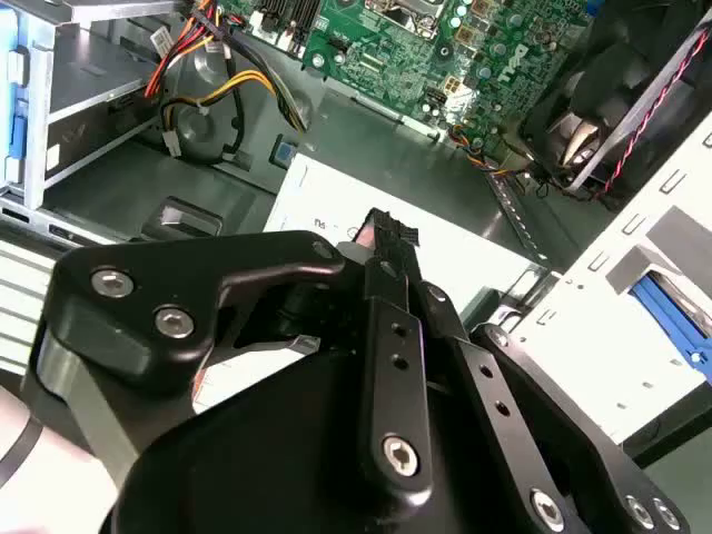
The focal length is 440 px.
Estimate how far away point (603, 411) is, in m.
0.51
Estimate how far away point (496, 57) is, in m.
0.30
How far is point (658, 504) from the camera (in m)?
0.08
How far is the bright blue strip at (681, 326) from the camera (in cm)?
30.3
